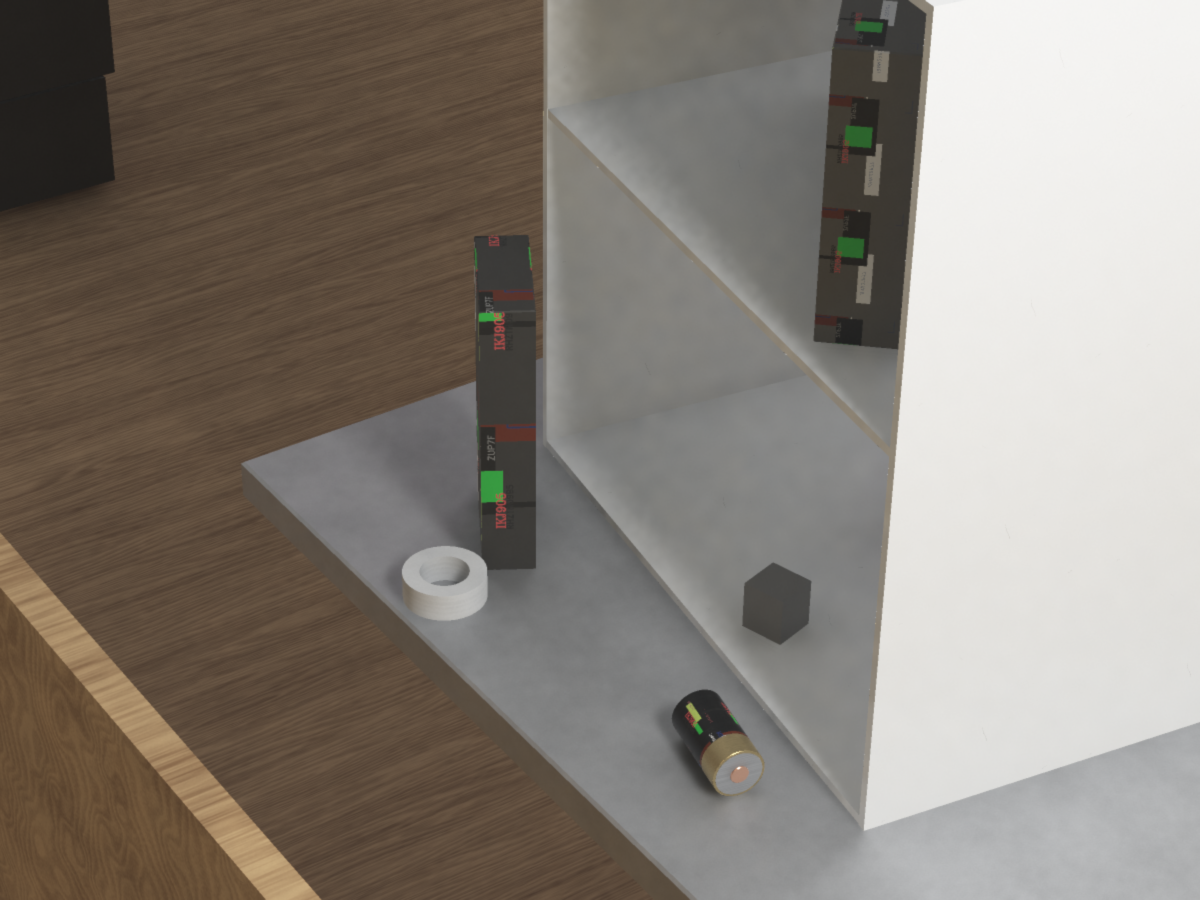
Distance of the box at (868, 172) from the lens? Report lengths in m.
Answer: 1.50
How far away from the viewer does the block at (776, 603) sit? Report lengths in m.
Answer: 1.73
Okay, the spot at (817, 92) versus the spot at (1069, 490): which one's closer to the camera?
Answer: spot at (1069, 490)
Camera-to-spot at (200, 410) range? Report lengths in m.
Answer: 3.07
If I drew a straight line from the battery at (718, 743) to the box at (868, 172), how long would it be? Report lengths in m.
Answer: 0.35
What's the distance from my viewpoint to the battery at (718, 743)? Report lengths in m.
Answer: 1.63
Along the viewing direction, how far away is the spot at (894, 816)? Report lengths in m.
Answer: 1.62
